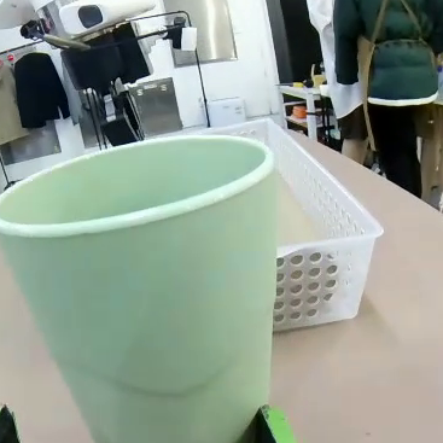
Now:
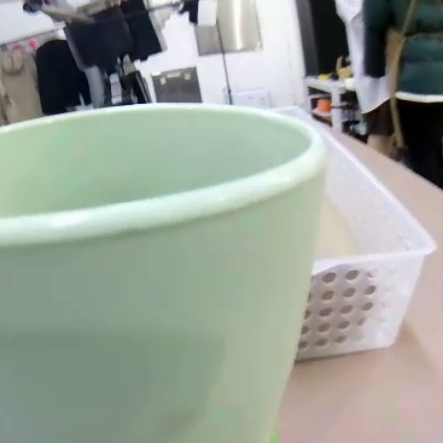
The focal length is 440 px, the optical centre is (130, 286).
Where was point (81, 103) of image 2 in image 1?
[60, 116]
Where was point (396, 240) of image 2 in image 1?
[353, 230]
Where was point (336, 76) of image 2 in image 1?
[310, 83]
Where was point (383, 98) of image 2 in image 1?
[356, 103]
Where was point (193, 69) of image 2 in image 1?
[169, 80]
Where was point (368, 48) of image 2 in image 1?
[340, 56]
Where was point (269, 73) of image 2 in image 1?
[244, 81]
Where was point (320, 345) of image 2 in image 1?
[294, 318]
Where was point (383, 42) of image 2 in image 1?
[354, 50]
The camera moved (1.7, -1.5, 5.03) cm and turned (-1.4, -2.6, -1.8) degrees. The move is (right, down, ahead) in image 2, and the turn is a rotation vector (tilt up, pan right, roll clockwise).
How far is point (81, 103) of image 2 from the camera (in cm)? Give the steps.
In image 1: (60, 116)
Lens distortion: too large to triangulate
Depth ≈ 359.7 cm
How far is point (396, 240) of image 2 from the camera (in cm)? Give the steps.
In image 1: (353, 230)
Lens distortion: too large to triangulate
Depth ≈ 21.5 cm
